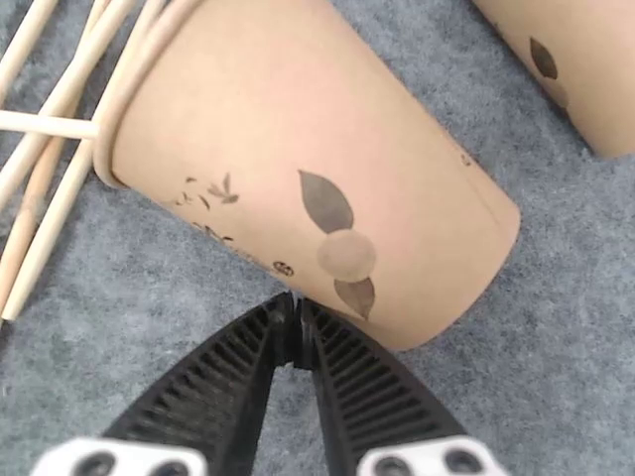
Measured from the camera, the cup at column 307, row 179 is 10.2 cm away.
Measured from the camera, the point at column 287, row 127 is 10.0 cm away.
Measured from the camera, the point at column 533, row 187 is 16.7 cm away.
Measured from the camera, the point at column 27, row 285 is 13.3 cm away.
Measured from the camera, the point at column 52, row 211 is 13.7 cm away.
Measured from the camera, the point at column 502, row 35 is 16.5 cm away.
From where the picture was taken, the point at column 529, row 273 is about 16.1 cm away.
Looking through the camera, the point at column 523, row 178 is about 16.7 cm away.
